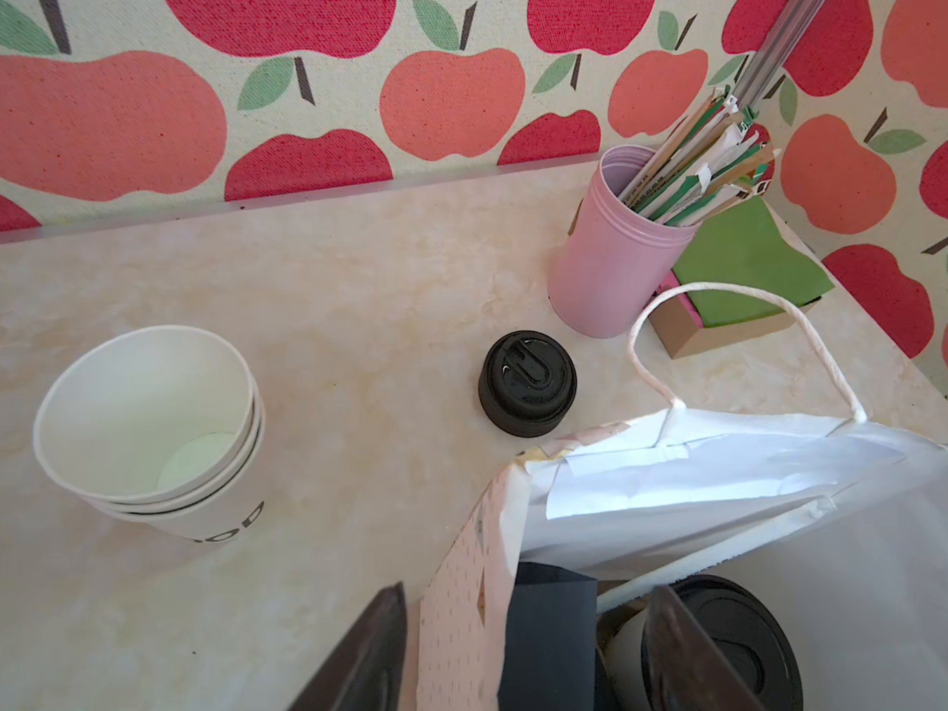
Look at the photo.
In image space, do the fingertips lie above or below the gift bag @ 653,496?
In the image, the fingertips are below the gift bag @ 653,496.
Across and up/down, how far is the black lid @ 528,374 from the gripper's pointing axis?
Aligning the claw with the black lid @ 528,374 in gripper coordinates takes 8 millimetres to the right and 126 millimetres down.
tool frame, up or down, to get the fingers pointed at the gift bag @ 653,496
In the gripper's own frame, the vertical direction toward the gift bag @ 653,496 is down.
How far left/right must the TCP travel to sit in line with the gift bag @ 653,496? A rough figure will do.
Roughly 55 millimetres to the right for the gift bag @ 653,496.
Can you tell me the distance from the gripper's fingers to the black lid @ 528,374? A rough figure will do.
It's 326 millimetres.
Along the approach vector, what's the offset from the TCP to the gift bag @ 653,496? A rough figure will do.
Estimated 83 millimetres.
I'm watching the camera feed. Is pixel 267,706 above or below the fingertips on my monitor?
Pixel 267,706 appears below the fingertips in the picture.
